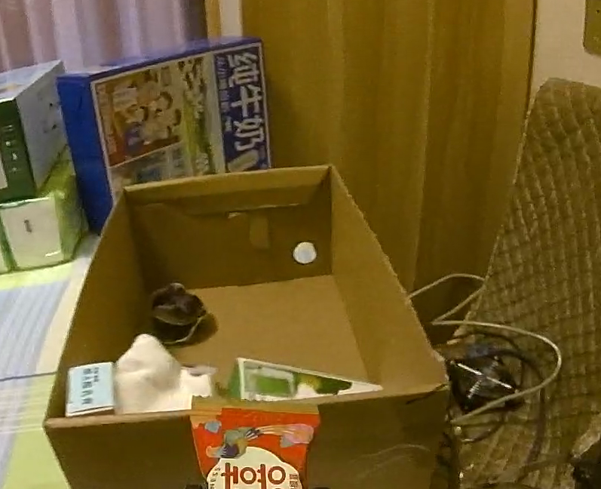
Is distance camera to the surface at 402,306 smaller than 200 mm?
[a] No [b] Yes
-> a
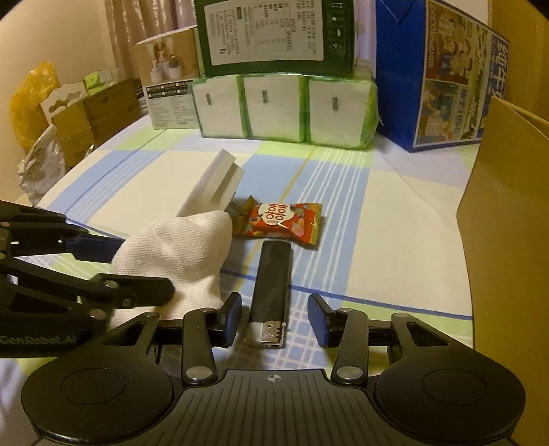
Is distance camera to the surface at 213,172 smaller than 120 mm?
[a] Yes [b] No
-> b
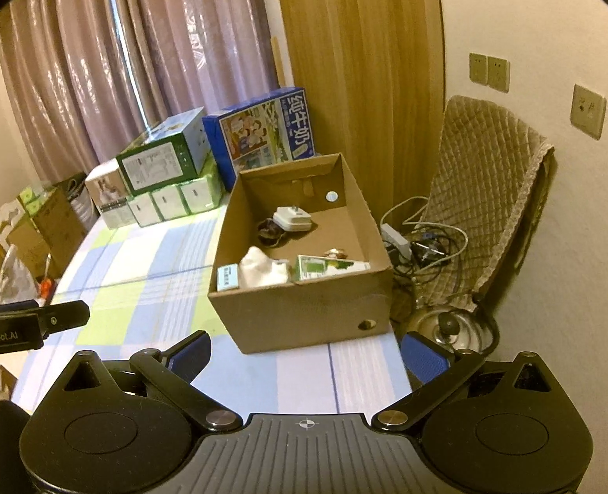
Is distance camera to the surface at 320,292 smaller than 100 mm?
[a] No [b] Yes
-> a
